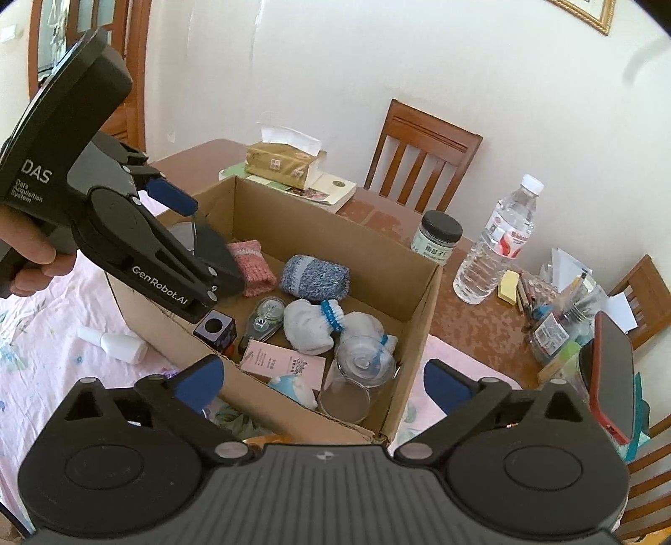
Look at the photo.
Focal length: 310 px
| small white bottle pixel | 111,340 |
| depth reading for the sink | Not found. |
